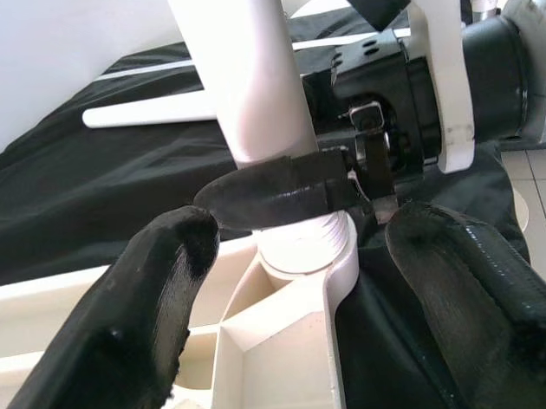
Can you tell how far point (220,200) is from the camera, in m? 0.138m
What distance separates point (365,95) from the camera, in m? 0.131m
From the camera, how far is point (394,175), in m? 0.140m
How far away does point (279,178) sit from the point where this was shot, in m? 0.130m
